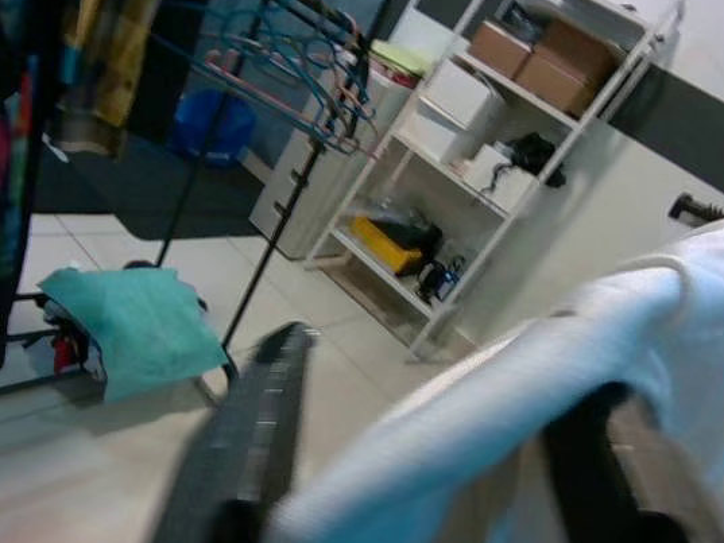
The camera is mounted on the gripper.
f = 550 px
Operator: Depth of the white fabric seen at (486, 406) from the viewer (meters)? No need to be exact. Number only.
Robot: 0.07
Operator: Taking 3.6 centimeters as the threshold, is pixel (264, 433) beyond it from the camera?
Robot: Yep
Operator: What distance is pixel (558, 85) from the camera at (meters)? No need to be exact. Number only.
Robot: 1.61
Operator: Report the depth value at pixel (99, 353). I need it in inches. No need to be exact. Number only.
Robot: 38
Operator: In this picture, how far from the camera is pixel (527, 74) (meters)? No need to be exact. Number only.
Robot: 1.65
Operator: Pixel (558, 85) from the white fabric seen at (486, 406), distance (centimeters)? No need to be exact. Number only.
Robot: 174
